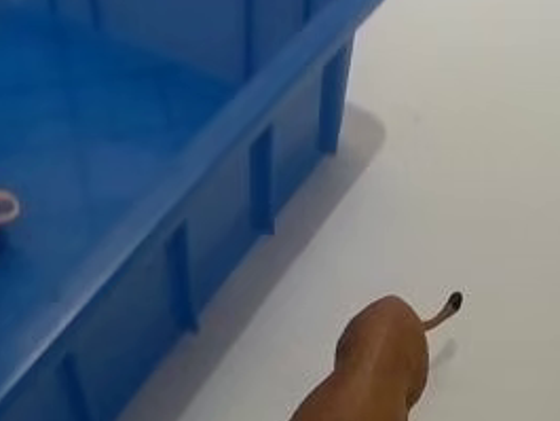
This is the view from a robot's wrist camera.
### How far from the lion doll at (x=356, y=419) is pixel (x=275, y=341)? Give it in cm.
around 9.0 cm

### What's the length of the vector from pixel (x=144, y=271) to pixel (x=368, y=53)? Give it in cm.
around 18.6 cm

### depth from camera for pixel (x=3, y=371)
Give it in cm.
around 16.8 cm

### Of pixel (x=144, y=271) and pixel (x=275, y=341), which is a longer way from the camera?
pixel (x=275, y=341)

